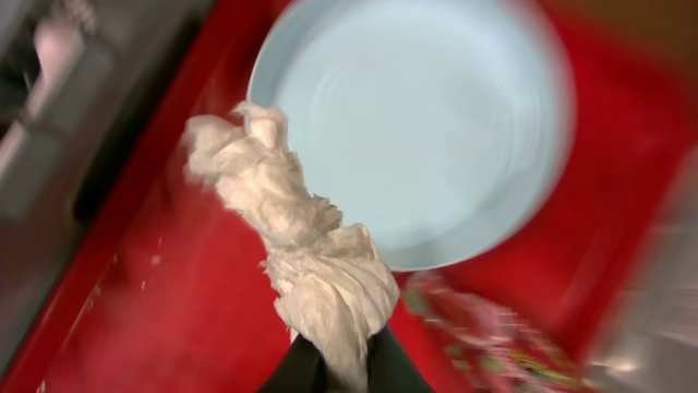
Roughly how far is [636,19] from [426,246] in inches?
8.28

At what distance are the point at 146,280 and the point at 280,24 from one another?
0.19 metres

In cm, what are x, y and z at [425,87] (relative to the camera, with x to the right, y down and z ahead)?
(5.2, -7.0, 23.0)

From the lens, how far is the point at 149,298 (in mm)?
230

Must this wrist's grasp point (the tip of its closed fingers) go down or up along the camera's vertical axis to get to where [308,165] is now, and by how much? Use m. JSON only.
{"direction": "up", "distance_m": 0.054}

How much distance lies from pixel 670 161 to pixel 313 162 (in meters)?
0.23

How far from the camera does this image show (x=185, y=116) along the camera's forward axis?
236 mm

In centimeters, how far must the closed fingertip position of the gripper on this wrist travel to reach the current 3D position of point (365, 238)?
2.4

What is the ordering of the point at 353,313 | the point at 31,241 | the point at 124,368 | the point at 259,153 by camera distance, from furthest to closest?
the point at 124,368 → the point at 31,241 → the point at 259,153 → the point at 353,313

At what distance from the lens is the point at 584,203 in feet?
0.74

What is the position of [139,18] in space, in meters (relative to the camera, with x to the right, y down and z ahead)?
(-0.110, -0.094, 0.186)

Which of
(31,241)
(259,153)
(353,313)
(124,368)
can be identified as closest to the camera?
(353,313)

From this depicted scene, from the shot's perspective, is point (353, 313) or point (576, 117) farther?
point (576, 117)

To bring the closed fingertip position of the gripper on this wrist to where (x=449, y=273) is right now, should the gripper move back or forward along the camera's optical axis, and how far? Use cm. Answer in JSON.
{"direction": "forward", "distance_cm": 12.9}

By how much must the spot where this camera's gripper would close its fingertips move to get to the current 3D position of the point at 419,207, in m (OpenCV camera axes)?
(0.047, -0.027, 0.131)

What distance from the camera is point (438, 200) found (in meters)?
0.23

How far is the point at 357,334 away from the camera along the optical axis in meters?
0.07

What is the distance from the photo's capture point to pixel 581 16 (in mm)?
236

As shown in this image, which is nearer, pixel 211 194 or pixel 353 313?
pixel 353 313

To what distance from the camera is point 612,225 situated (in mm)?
223

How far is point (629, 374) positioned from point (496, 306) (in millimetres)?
93

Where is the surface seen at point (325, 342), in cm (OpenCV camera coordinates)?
(-0.4, 3.0, 7.1)

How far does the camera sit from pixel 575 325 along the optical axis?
0.715ft

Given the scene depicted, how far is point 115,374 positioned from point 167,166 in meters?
0.14

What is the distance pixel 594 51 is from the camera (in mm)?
233

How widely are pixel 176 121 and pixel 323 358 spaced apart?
0.700 ft

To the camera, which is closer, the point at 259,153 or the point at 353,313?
the point at 353,313
